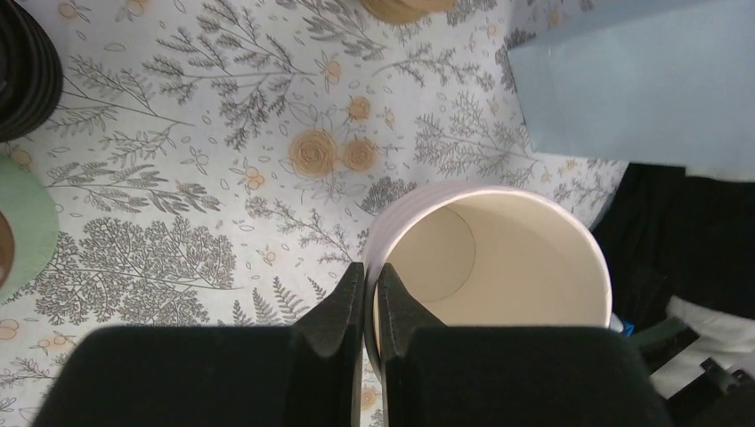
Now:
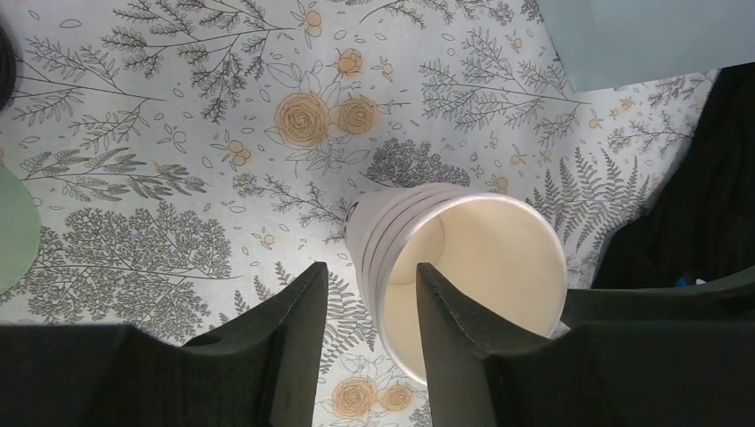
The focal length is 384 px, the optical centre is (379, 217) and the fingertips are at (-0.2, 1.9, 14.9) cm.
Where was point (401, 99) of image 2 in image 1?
[398, 144]
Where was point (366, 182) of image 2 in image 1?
[360, 212]
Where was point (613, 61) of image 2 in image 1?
[567, 137]
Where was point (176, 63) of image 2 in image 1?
[208, 93]
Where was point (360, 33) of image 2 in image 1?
[371, 85]
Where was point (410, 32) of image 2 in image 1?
[412, 89]
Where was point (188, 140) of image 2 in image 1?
[210, 162]
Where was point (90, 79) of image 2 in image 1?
[126, 99]
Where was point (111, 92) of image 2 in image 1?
[144, 113]
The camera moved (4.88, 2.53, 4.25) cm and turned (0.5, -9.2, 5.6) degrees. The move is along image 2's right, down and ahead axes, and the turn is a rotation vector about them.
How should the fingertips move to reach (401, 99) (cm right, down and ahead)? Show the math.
Match in image 1: (398, 144)
Lens distortion: small
With the camera's turn undone = (398, 144) rotated by (-0.5, 9.2, -5.6) degrees = (453, 141)
Shift in x = 453 - 401 = 52 px
Pixels from centre = 453 - 379 = 74 px
Depth = (focal length * move right - pixels from centre * move ahead) / shift = (384 * 4.88 - 74 * 4.25) / 52 = (1873.92 - 314.5) / 52 = 1559.42 / 52 = 30.0 cm
Right of the camera = (x - centre x) * depth / focal length = (401 - 379) * 30.0 / 384 = 1.7 cm
Down from the camera = (y - centre y) * depth / focal length = (99 - 217) * 30.0 / 384 = -9.2 cm
From the fingertips = (right, down, depth) - fingertips = (1.7, -9.2, 30.0) - (-0.2, 1.9, 14.9) = (1.9, -11.1, 15.1) cm
If I closed now, would that point be between the fingertips? no
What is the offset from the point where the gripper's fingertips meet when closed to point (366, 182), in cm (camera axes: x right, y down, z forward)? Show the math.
Match in image 1: (360, 212)
Lens distortion: small
With the camera's turn undone = (360, 212) rotated by (-0.5, 9.2, -5.6) degrees = (422, 214)
Shift in x = 422 - 366 = 56 px
Pixels from centre = 422 - 379 = 43 px
Depth = (focal length * move right - pixels from centre * move ahead) / shift = (384 * 4.88 - 43 * 4.25) / 56 = (1873.92 - 182.75) / 56 = 1691.17 / 56 = 30.2 cm
Right of the camera = (x - centre x) * depth / focal length = (366 - 379) * 30.2 / 384 = -1.0 cm
Down from the camera = (y - centre y) * depth / focal length = (182 - 217) * 30.2 / 384 = -2.8 cm
From the fingertips = (right, down, depth) - fingertips = (-1.0, -2.8, 30.2) - (-0.2, 1.9, 14.9) = (-0.8, -4.7, 15.3) cm
If I closed now, would that point be between the fingertips? no
